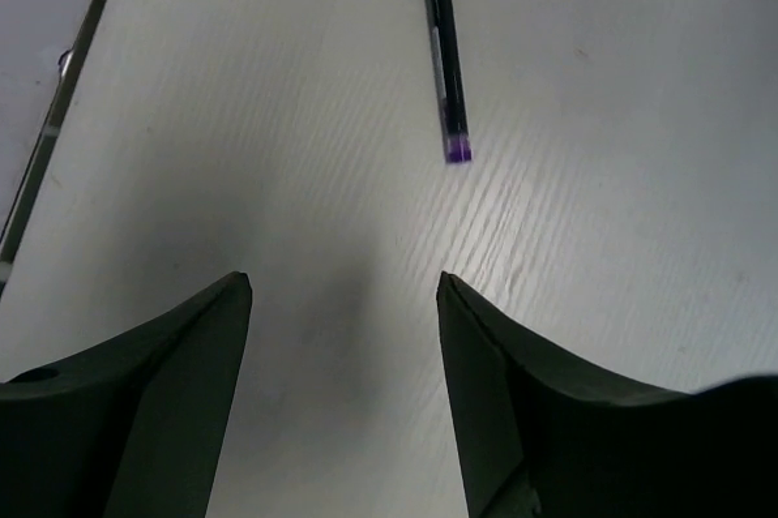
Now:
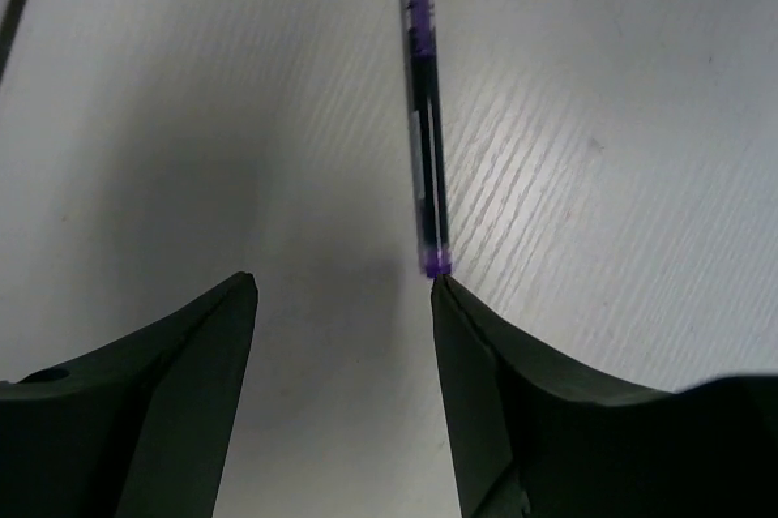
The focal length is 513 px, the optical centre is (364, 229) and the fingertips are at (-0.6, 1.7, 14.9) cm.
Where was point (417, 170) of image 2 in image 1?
[438, 77]
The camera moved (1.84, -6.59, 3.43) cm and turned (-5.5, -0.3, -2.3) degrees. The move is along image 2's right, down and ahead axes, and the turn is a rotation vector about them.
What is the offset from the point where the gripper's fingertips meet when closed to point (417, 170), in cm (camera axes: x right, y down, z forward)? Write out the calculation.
In image 1: (438, 77)
Lens distortion: small
With the camera's turn undone = (438, 77) rotated by (5.5, 0.3, 2.3) degrees = (451, 25)
Parallax in y = 25 - 170 = -145 px
Pixels from centre = 25 - 229 = -204 px
Depth = (focal length * move down - pixels from centre * move ahead) / parallax = (513 * (-6.59) - (-204) * 3.43) / (-145) = (-3380.67 - (-699.72)) / (-145) = -2680.95 / (-145) = 18.5 cm
Right of the camera = (x - centre x) * depth / focal length = (417 - 364) * 18.5 / 513 = 1.9 cm
Down from the camera = (y - centre y) * depth / focal length = (170 - 229) * 18.5 / 513 = -2.1 cm
From the fingertips = (right, down, depth) - fingertips = (1.9, -2.1, 18.5) - (-0.6, 1.7, 14.9) = (2.5, -3.8, 3.6) cm
Would the fingertips close on that exact spot? no
